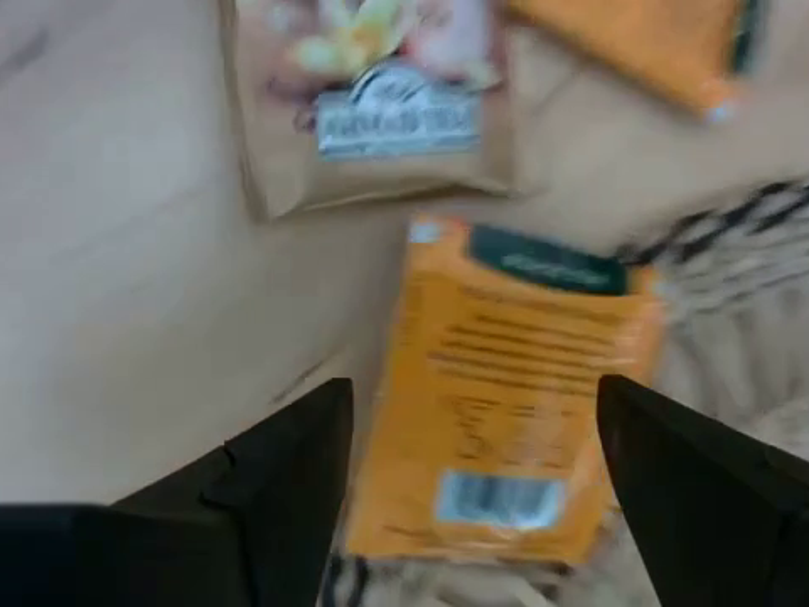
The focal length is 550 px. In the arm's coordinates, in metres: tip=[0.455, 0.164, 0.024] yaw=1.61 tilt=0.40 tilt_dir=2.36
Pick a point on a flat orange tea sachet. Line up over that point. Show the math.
Flat orange tea sachet: at (509, 397)
Where the gripper would land: (466, 395)
Gap right in the picture: about 0.010 m
Gap up in the picture: about 0.000 m
Picture right, in the arm's axes = (cos(yaw), sin(yaw)) = (cos(1.61), sin(1.61)) = (-0.039, 0.999)
Picture up, in the arm's axes = (-sin(yaw), cos(yaw)) = (-0.999, -0.039)
Move = gap right * picture right + gap up * picture up = 0.010 * (-0.039, 0.999) + 0.000 * (-0.999, -0.039) = (0.000, 0.010) m
Target = tip + move = (0.455, 0.164) + (0.000, 0.010) = (0.455, 0.174) m
Length of the move = sqrt(0.000^2 + 0.010^2) = 0.010 m
Lined up before moving (within 0.02 m)? 0.010 < 0.02, so yes
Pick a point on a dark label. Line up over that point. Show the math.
Dark label: at (368, 91)
Where the gripper would land: (466, 395)
Gap right in the picture: about -0.020 m
Gap up in the picture: about 0.063 m
Picture right, in the arm's axes = (cos(yaw), sin(yaw)) = (cos(1.61), sin(1.61)) = (-0.039, 0.999)
Picture up, in the arm's axes = (-sin(yaw), cos(yaw)) = (-0.999, -0.039)
Move = gap right * picture right + gap up * picture up = -0.020 * (-0.039, 0.999) + 0.063 * (-0.999, -0.039) = (-0.062, -0.022) m
Target = tip + move = (0.455, 0.164) + (-0.062, -0.022) = (0.393, 0.142) m
Length of the move = sqrt((-0.062)^2 + (-0.022)^2) = 0.066 m
Lined up before moving (within 0.02 m)? 0.066 >= 0.02, so no
